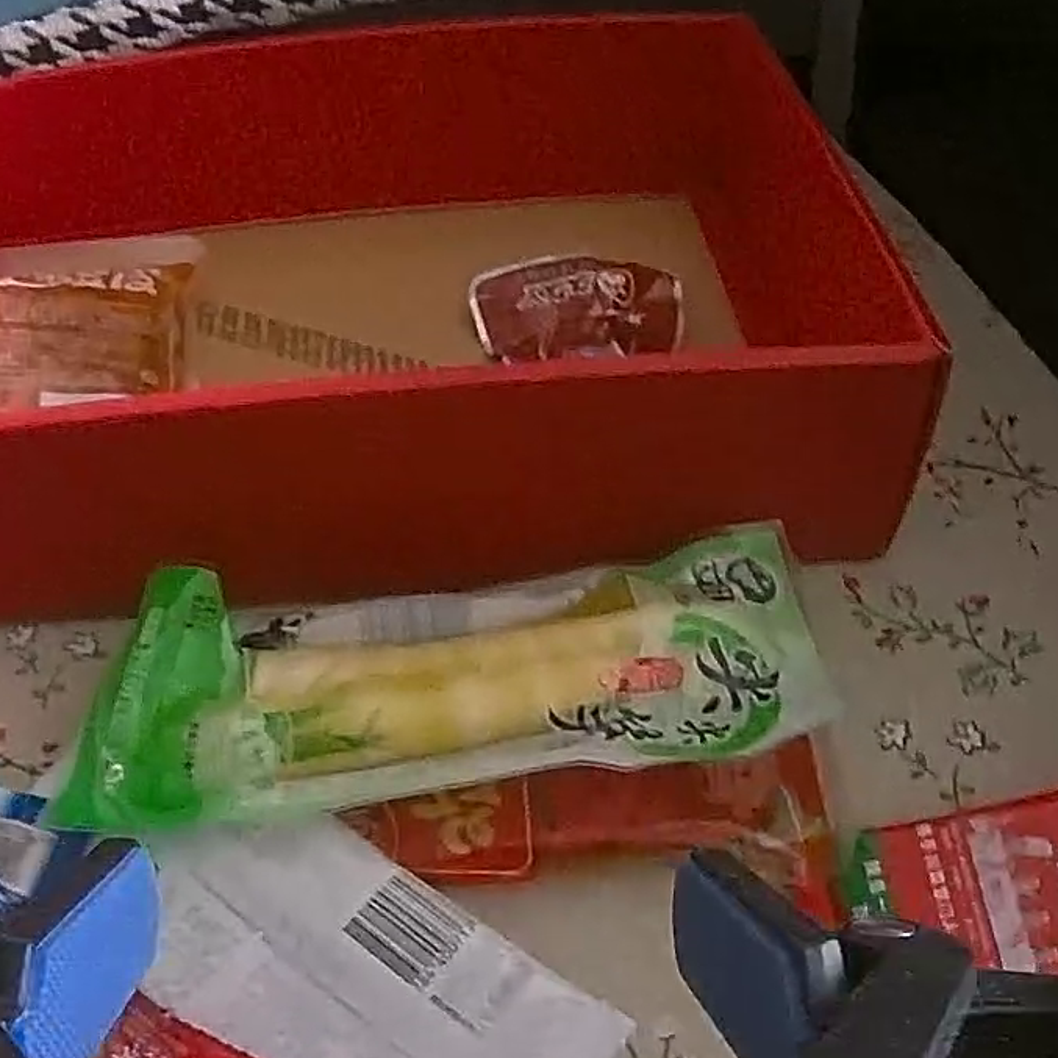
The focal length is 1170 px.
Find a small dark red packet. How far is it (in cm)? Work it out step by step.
Position in the image: (572, 310)
Opposite edges: (471, 314), (683, 301)
Size in the image = sqrt((683 - 471)^2 + (314 - 301)^2) = 212 px
Actual size: about 6.3 cm
Distance from the camera = focal length * actual size / size in the image = 1170 * 6.3 / 212 = 34.8 cm
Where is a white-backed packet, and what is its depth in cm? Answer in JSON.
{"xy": [382, 983], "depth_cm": 21.3}
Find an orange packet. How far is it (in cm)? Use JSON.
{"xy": [72, 333], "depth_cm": 32.3}
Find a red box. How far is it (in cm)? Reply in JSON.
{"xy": [332, 482], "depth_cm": 25.1}
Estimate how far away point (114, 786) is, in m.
0.237
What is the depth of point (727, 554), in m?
0.260
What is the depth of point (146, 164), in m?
0.371
